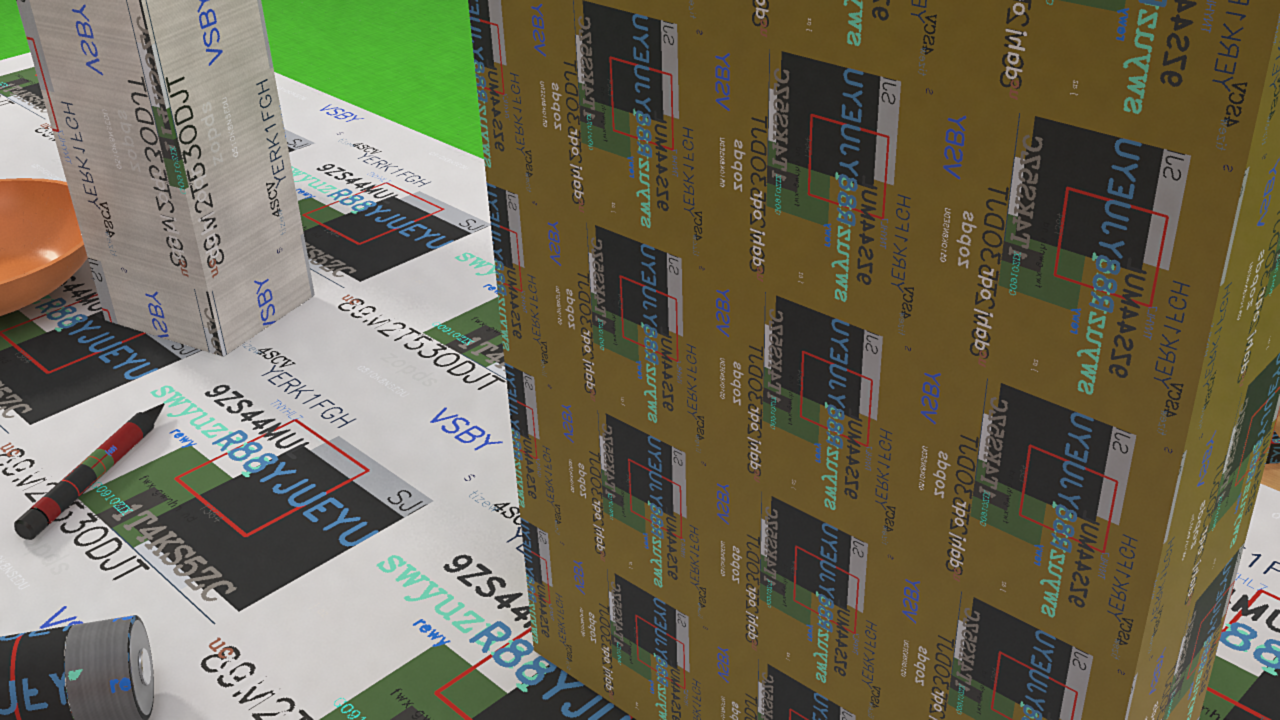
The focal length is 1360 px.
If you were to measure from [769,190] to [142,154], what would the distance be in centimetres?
37.4

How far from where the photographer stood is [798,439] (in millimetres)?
320

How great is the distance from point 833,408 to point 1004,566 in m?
0.050

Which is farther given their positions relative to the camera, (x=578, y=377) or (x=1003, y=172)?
(x=578, y=377)

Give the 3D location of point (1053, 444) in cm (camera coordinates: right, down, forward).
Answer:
(8.2, 1.7, 26.9)

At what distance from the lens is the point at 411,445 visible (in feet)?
1.823

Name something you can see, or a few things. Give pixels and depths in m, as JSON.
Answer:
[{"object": "pen", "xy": [86, 474], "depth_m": 0.533}]

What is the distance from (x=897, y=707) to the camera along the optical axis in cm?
33.5

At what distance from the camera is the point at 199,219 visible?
0.586 metres

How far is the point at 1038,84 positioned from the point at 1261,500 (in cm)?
32.9

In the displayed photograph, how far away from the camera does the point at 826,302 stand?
295mm

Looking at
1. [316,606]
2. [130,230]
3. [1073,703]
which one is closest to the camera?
[1073,703]

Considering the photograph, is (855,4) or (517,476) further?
(517,476)

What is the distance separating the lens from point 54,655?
412 millimetres

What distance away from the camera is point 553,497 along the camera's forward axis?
40.4 cm

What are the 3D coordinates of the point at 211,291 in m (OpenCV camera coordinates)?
(-0.190, -0.030, 0.602)

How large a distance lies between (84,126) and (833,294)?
1.365ft

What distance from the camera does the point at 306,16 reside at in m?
3.112
